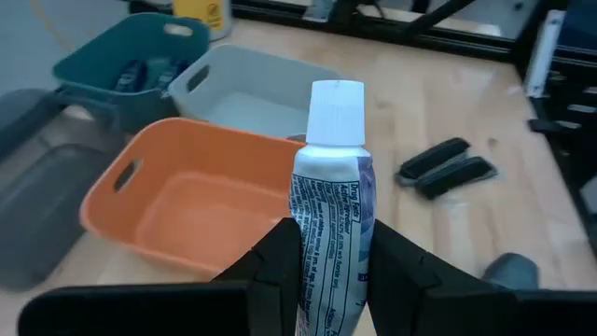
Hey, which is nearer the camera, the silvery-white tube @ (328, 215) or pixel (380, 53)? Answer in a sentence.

The silvery-white tube @ (328, 215) is closer to the camera.

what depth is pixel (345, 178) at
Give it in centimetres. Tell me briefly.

8.5 cm from the camera.

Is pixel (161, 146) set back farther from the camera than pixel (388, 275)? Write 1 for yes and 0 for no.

1

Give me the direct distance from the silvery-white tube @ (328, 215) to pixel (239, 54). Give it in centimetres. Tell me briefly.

About 41.4 cm, straight-line.

